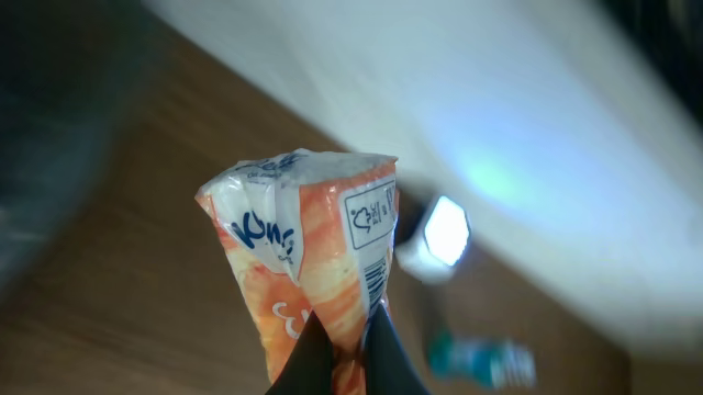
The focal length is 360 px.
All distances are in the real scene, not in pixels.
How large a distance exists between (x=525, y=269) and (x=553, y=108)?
0.482 meters

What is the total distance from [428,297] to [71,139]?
589 millimetres

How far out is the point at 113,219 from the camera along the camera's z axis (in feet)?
1.416

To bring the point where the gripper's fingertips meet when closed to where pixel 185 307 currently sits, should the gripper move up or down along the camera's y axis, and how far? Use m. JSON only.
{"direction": "down", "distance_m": 0.105}

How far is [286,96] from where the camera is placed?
597mm

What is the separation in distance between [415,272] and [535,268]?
1.215ft

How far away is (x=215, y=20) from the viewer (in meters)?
0.515

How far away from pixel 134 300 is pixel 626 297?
100.8 cm

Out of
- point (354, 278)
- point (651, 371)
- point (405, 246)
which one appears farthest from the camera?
point (651, 371)

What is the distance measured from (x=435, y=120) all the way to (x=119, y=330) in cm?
50.4

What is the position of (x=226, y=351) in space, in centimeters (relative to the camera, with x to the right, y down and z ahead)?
(-16.5, 20.0, 46.2)

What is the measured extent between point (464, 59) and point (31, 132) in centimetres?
52.1

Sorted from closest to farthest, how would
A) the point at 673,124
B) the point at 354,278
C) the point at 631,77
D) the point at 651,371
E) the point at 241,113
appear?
1. the point at 354,278
2. the point at 631,77
3. the point at 673,124
4. the point at 241,113
5. the point at 651,371

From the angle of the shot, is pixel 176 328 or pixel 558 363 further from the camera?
pixel 558 363

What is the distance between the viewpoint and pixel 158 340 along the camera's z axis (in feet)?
1.398

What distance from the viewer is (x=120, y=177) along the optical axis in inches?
17.53

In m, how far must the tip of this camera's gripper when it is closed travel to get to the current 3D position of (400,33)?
0.423

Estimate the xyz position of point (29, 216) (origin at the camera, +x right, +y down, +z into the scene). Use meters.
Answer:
(-0.356, 0.020, 0.387)

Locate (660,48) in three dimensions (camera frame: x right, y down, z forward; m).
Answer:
(0.316, -0.154, 0.363)

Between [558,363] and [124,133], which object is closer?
[124,133]

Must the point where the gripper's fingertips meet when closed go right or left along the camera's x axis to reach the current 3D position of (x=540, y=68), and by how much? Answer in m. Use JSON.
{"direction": "right", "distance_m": 0.222}

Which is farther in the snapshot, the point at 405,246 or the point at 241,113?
the point at 405,246

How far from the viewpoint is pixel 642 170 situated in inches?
19.83

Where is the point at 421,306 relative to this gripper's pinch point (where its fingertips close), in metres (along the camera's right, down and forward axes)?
(0.123, 0.161, 0.547)

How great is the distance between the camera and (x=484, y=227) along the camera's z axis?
763mm

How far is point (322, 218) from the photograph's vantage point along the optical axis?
3.09 inches

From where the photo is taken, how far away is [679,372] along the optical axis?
90.6cm
